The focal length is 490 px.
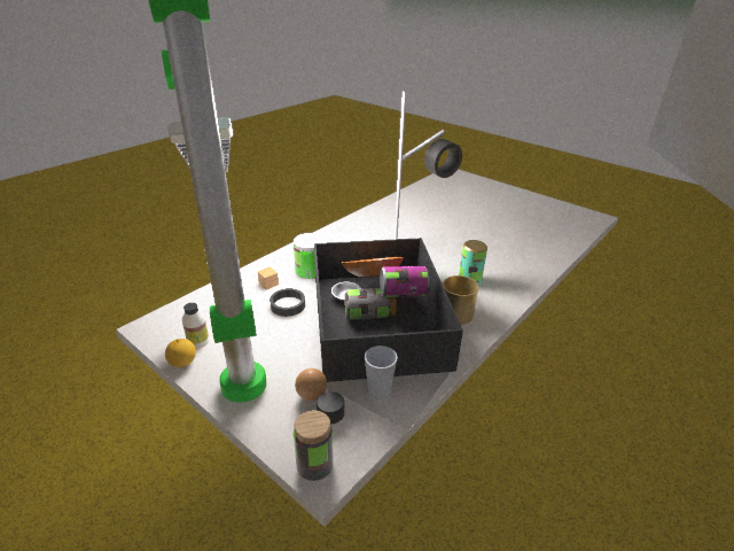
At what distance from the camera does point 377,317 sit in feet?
4.023

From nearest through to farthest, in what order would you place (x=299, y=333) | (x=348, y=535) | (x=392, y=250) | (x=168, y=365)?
(x=168, y=365), (x=299, y=333), (x=392, y=250), (x=348, y=535)

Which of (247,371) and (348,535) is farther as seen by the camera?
(348,535)

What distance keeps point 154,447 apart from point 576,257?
5.872ft

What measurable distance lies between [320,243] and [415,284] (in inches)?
12.31

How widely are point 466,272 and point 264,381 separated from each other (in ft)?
2.069

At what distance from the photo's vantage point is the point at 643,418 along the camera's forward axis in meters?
2.208

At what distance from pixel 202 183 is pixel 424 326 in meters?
0.655

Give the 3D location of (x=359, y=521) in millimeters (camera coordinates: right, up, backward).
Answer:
(-27, -896, -1789)

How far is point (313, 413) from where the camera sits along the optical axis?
0.854m

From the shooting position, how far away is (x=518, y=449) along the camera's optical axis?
6.758 ft

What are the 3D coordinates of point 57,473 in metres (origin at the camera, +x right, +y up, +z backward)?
(-1.215, -0.778, -1.930)

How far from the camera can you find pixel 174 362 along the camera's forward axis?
107.1 centimetres

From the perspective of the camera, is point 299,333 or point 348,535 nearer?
point 299,333

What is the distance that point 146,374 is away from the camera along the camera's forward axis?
7.803 ft

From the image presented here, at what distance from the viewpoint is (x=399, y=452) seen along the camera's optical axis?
6.679ft

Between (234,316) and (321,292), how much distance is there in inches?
17.37

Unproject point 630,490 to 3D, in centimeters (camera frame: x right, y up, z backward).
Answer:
(102.4, -83.7, -191.1)

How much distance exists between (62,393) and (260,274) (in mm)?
1552

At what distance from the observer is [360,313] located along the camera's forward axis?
1.207m

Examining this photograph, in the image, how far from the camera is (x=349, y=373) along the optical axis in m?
1.068

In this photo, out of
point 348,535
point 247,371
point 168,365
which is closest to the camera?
point 247,371

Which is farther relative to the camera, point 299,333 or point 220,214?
point 299,333
